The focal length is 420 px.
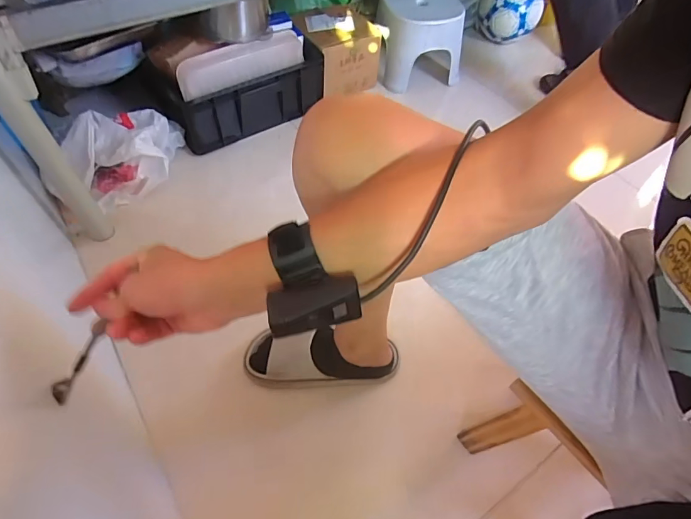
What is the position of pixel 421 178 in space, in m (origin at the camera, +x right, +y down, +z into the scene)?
(0.060, -0.064, 0.334)

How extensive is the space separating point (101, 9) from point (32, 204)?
1.335ft

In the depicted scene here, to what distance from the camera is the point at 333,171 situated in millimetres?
386

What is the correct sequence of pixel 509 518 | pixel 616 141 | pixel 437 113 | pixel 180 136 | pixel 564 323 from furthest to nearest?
pixel 437 113 > pixel 180 136 > pixel 509 518 > pixel 564 323 > pixel 616 141

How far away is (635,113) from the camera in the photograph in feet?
0.819

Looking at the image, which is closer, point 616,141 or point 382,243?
point 616,141

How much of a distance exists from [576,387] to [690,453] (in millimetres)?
95

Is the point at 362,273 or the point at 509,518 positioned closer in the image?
the point at 362,273

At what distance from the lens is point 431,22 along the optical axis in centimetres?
115.9

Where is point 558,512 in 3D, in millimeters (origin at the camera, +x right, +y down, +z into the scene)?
(316, 374, 637)

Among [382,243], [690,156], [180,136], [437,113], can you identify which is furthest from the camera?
[437,113]

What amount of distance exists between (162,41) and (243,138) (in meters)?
0.289

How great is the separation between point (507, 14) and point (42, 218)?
55.74 inches

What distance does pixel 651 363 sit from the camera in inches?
14.69

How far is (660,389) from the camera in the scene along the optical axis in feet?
1.183

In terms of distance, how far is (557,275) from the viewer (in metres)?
0.394

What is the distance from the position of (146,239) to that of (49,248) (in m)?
0.178

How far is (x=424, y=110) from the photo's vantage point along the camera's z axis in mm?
1300

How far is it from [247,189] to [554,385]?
33.03 inches

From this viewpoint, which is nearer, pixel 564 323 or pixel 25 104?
pixel 564 323

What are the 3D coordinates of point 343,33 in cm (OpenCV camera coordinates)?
(-0.5, -61.9, 115.1)

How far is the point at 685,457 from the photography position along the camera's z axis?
0.337m

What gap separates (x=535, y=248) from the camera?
0.395 metres
